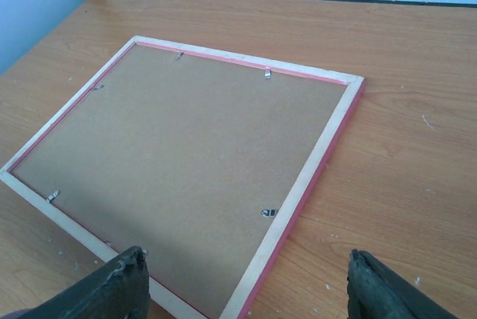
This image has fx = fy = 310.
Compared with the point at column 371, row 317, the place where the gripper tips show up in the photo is higher.
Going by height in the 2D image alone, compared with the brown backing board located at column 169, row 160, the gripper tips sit lower.
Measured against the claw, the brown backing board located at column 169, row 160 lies left.
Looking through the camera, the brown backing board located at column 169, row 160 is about 40.5 centimetres away.
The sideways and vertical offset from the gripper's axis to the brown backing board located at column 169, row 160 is 10.3 centimetres left and 12.1 centimetres down.
